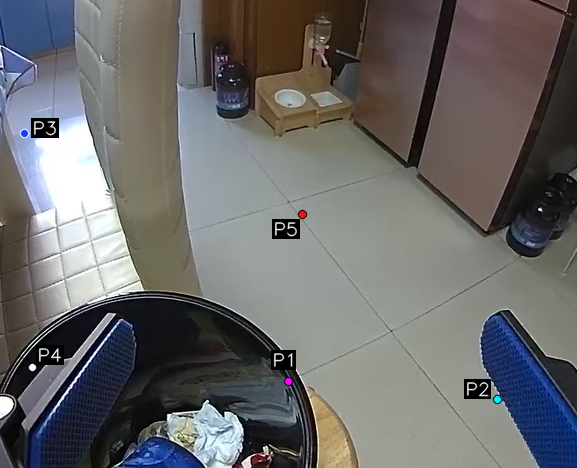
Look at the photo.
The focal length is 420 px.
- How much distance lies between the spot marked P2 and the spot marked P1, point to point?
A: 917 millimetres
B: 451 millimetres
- A: 917 millimetres
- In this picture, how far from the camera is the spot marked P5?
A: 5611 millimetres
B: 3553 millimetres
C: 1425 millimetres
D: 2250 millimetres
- C: 1425 millimetres
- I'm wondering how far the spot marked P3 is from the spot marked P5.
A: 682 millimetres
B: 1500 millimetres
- B: 1500 millimetres
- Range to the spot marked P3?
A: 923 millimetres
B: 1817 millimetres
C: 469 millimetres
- B: 1817 millimetres
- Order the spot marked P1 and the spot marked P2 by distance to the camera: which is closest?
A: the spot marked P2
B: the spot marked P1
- B: the spot marked P1
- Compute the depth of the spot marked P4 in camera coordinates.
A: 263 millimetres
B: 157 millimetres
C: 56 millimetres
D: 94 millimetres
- A: 263 millimetres
